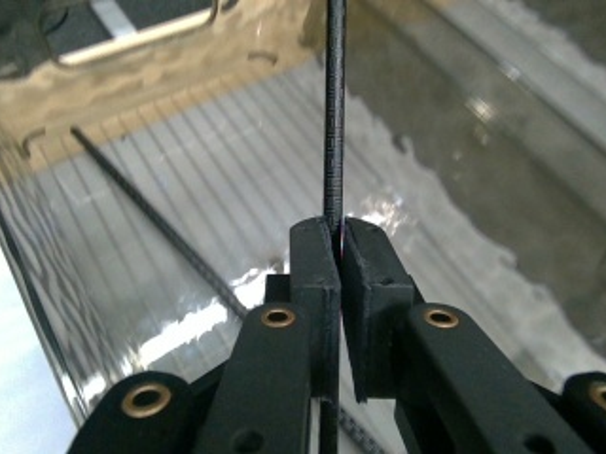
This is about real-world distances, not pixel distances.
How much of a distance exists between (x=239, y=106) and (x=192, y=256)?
9.3 cm

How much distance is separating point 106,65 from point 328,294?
188 mm

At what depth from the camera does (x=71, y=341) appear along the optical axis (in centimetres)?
10.7

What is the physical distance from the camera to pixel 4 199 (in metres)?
0.119

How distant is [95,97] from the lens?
209 mm

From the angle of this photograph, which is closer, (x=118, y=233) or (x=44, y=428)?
(x=44, y=428)

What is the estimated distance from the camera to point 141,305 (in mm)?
175

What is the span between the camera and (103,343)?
15.2cm

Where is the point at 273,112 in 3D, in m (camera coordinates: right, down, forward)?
(-0.017, -0.065, 0.231)

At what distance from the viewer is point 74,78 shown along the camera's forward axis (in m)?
0.197

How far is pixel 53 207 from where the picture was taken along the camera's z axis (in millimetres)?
191

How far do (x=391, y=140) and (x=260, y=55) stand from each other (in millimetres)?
102

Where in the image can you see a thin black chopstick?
(332,123)

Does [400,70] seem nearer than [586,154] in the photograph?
No

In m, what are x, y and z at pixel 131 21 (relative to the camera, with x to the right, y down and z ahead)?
(-0.084, -0.101, 0.199)

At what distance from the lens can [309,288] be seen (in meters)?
0.077

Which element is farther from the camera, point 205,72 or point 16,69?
point 205,72
